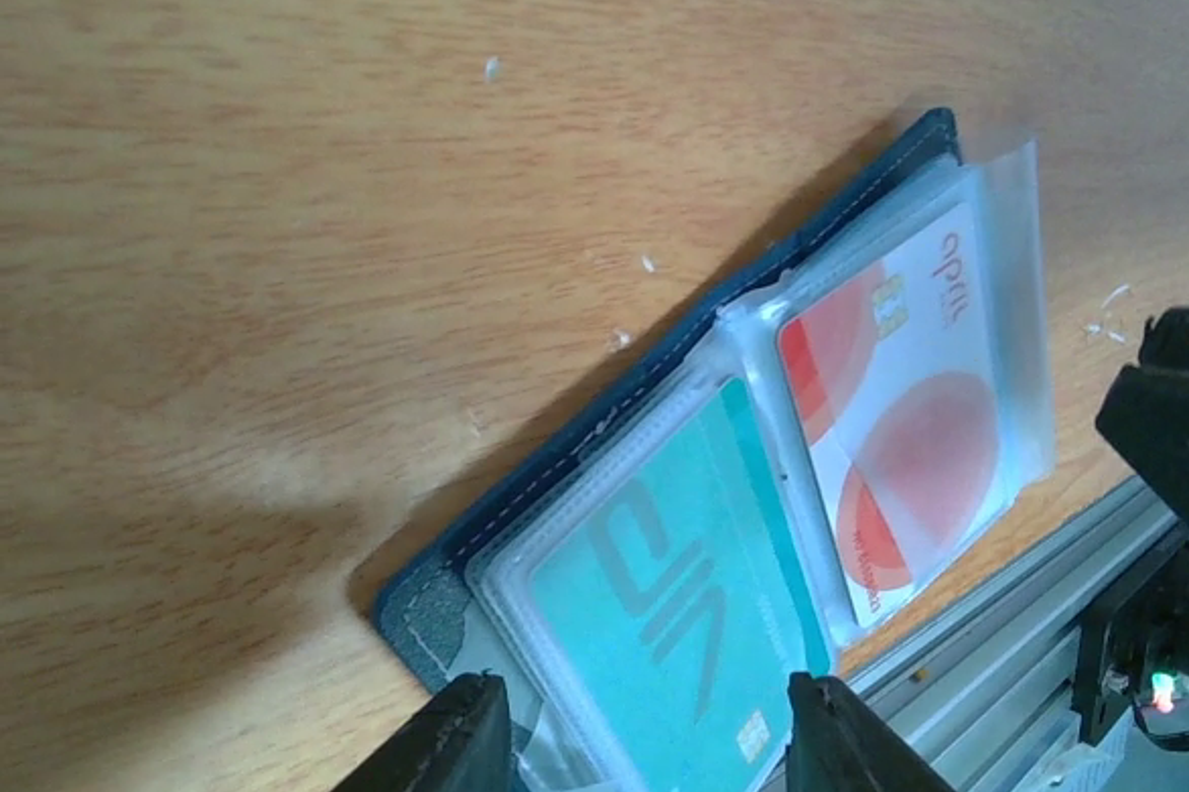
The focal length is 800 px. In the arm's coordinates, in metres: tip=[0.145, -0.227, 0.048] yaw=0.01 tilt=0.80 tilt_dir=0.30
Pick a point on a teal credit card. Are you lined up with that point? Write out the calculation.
Teal credit card: pixel (674, 600)
Going straight down, the gripper lands at: (507, 633)
Gap right in the picture: about 0.034 m
Gap up in the picture: about -0.005 m, after correcting for the viewing angle (in raw pixels, the point is above the landing spot)
Picture right, in the arm's axes = (cos(yaw), sin(yaw)) = (cos(0.01), sin(0.01)) = (1.000, 0.010)
Picture up, in the arm's axes = (-sin(yaw), cos(yaw)) = (-0.010, 1.000)
Move = gap right * picture right + gap up * picture up = 0.034 * (1.000, 0.010) + (-0.005) * (-0.010, 1.000) = (0.034, -0.005) m
Target = tip + move = (0.145, -0.227) + (0.034, -0.005) = (0.179, -0.232) m
Distance to move = sqrt(0.034^2 + (-0.005)^2) = 0.034 m
Lined up (within 0.02 m)? 0.034 >= 0.02, so no
